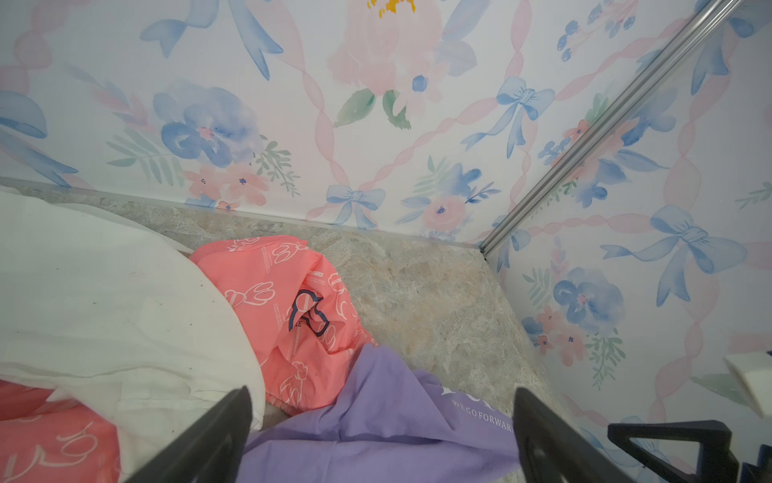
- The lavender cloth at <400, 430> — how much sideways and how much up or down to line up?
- Right by 1.2 inches / down by 11.0 inches
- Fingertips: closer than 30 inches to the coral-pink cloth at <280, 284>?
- Yes
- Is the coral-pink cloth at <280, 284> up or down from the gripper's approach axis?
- Down
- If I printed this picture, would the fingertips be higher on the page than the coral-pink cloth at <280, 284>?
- No
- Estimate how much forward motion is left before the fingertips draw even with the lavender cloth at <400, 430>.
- 6.3 inches
